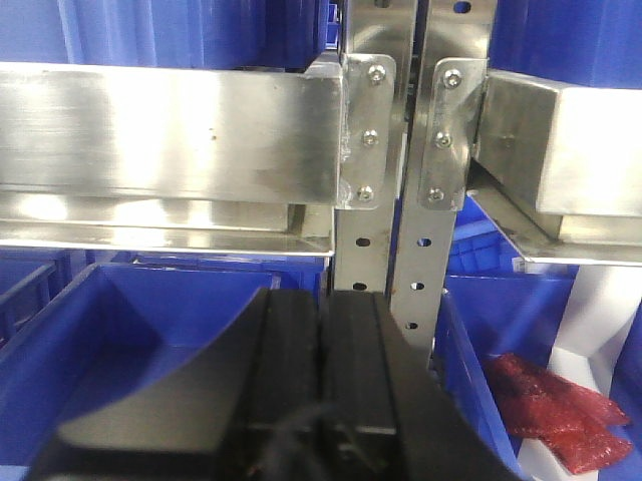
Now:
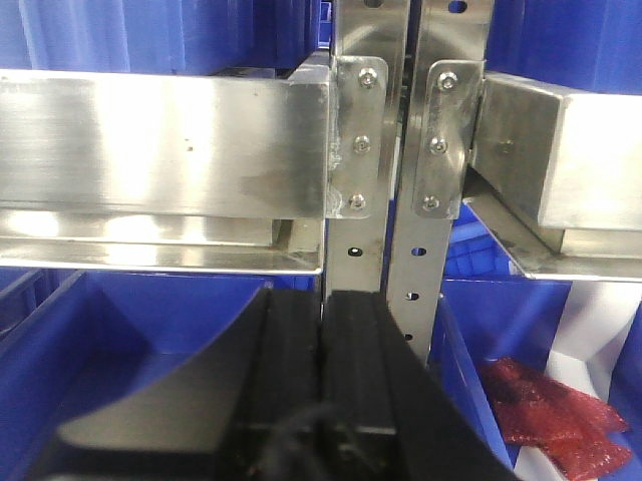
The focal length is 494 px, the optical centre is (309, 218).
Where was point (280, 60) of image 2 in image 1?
[289, 60]
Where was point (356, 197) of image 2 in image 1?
[365, 189]
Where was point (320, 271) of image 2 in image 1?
[332, 255]
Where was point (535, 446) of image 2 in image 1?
[537, 438]
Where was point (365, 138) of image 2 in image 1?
[374, 132]
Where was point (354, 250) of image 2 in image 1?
[362, 240]
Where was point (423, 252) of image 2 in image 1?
[428, 242]
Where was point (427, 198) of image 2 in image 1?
[433, 191]
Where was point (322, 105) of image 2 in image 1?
[336, 97]
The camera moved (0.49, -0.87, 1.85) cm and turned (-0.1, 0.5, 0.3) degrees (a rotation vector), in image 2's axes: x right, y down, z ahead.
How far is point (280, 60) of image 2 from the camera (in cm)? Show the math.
Same point in image 1: (289, 60)
Lens distortion: small
With the camera's turn undone = (289, 60) rotated by (0.1, -0.5, -0.3) degrees = (284, 59)
Disparity in x = 284 - 280 = 4 px, too small to triangulate
Depth ≈ 69.8 cm
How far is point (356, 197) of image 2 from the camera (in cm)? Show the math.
Same point in image 1: (365, 189)
Lens distortion: small
With the camera's turn undone = (365, 189) rotated by (0.1, -0.5, -0.3) degrees = (360, 188)
Disparity in y = 188 - 197 = -9 px, too small to triangulate
Depth ≈ 37.7 cm
